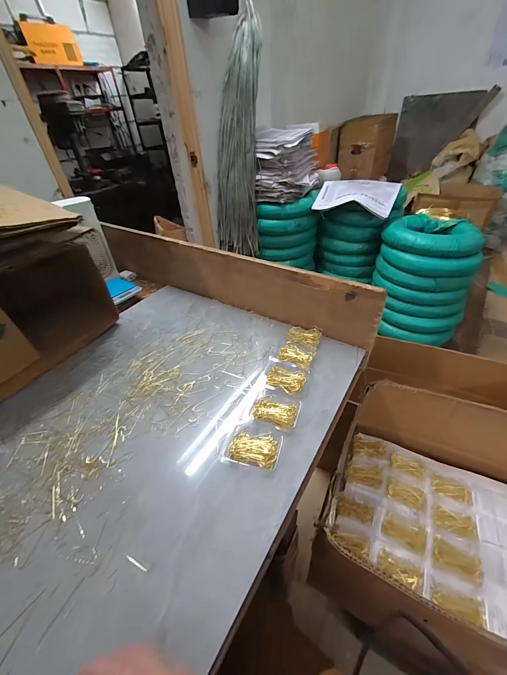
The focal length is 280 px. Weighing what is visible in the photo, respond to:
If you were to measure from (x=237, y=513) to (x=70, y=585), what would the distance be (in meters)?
0.20

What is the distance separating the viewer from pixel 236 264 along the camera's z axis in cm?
67.8

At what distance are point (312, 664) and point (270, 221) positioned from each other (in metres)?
1.62

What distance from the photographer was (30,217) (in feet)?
1.63

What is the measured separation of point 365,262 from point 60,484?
173.6cm

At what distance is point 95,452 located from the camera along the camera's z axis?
450 millimetres

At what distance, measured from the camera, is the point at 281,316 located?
70.6cm

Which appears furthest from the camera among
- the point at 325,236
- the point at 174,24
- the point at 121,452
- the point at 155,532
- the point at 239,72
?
the point at 325,236

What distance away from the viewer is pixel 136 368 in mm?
591

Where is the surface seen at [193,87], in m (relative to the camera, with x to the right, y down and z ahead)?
(-0.257, -1.082, 1.213)

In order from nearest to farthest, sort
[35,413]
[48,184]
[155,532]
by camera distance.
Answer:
1. [155,532]
2. [35,413]
3. [48,184]

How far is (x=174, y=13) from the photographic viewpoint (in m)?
1.07

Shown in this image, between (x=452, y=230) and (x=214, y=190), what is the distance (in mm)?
1248

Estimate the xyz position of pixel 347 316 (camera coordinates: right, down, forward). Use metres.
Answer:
(0.196, -0.045, 0.586)

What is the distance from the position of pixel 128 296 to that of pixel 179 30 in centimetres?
113.4

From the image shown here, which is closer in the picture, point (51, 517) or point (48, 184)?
point (51, 517)

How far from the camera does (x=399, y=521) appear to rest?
1.795 ft

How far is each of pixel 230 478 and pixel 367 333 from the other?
38.4 centimetres

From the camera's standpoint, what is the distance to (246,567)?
1.078ft

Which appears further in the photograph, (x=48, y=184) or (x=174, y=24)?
(x=174, y=24)

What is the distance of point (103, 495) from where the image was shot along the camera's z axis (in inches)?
15.75

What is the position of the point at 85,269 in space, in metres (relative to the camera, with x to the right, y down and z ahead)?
(-0.378, -0.153, 0.632)

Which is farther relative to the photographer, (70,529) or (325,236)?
(325,236)
